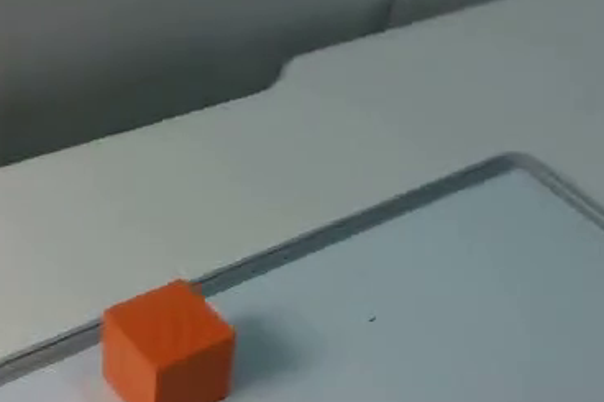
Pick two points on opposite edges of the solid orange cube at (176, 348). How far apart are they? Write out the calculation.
Actual size: about 7.3 cm
Endpoints: (109, 382), (227, 323)
Size in the image = sqrt((227 - 109)^2 + (382 - 323)^2) = 132 px
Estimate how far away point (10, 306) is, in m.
0.58
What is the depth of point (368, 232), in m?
0.66
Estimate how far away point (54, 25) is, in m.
0.70
